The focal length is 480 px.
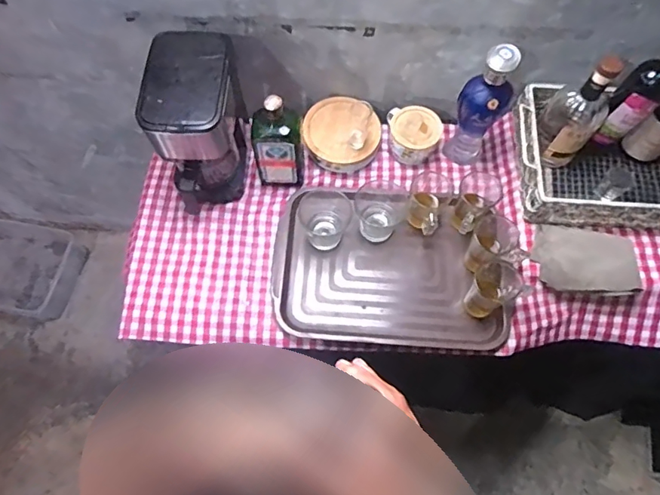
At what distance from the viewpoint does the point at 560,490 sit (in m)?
1.35

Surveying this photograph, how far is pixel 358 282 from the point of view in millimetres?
889

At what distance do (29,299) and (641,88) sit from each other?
1.74 metres

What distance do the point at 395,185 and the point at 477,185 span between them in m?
0.16

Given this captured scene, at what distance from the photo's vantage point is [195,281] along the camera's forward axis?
34.75 inches

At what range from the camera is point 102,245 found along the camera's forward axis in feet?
5.36

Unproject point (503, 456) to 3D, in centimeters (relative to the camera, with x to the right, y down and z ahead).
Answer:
(49.5, 59.6, 139.6)

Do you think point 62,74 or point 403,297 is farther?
point 62,74

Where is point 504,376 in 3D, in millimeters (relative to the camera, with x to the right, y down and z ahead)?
(516, 380, 1442)

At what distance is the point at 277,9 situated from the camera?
803 mm

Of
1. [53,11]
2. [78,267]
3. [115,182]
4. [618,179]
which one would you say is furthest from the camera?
[78,267]

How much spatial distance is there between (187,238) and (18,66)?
515mm

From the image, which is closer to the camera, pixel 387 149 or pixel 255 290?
pixel 255 290

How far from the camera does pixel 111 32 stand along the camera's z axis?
0.85 m

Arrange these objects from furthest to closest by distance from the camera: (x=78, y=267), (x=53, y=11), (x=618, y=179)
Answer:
(x=78, y=267) → (x=618, y=179) → (x=53, y=11)

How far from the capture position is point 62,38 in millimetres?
875

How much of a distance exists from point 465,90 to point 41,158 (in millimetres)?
1077

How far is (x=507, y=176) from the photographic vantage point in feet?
3.07

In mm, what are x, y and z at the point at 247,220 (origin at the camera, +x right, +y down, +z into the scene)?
(-159, -52, 929)

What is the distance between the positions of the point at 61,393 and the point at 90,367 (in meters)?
0.11

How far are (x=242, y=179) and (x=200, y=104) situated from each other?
24.5 cm

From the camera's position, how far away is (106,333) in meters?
1.47
